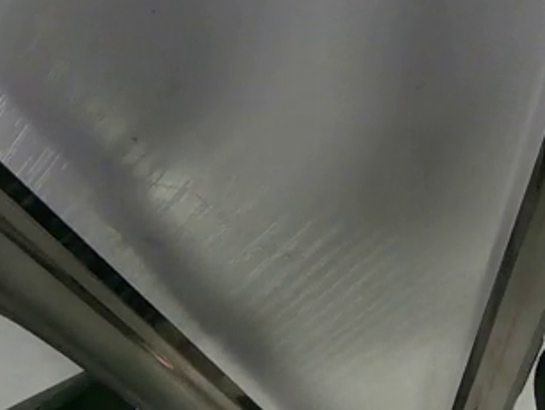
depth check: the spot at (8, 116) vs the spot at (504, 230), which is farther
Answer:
spot at (504, 230)
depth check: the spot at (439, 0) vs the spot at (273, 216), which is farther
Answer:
spot at (273, 216)
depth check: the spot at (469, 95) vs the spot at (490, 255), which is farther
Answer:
spot at (490, 255)
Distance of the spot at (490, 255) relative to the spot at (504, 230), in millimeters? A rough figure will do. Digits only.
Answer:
7
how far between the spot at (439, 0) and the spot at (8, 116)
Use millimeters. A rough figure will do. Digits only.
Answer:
68
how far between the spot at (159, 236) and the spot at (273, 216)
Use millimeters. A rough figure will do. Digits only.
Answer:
21
